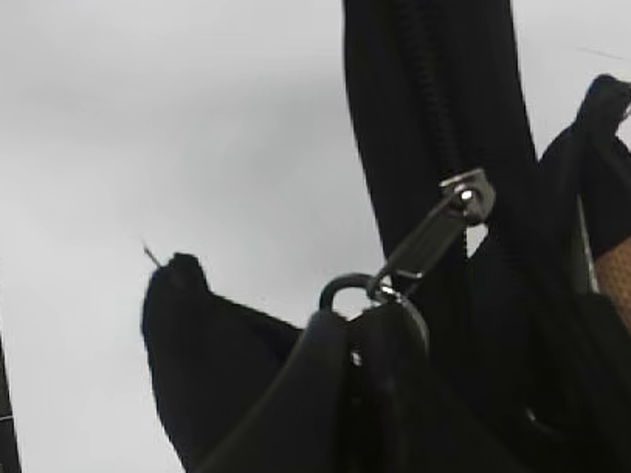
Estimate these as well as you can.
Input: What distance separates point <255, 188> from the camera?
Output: Estimated at 37.1 cm.
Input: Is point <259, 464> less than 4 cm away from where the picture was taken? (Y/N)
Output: N.
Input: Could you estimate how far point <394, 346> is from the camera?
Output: I'd say 10.3 cm.
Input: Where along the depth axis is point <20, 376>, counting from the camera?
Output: 33.6 cm from the camera.
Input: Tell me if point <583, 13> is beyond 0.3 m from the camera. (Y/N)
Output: Y.
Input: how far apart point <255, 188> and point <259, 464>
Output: Somewhere around 29.7 cm.
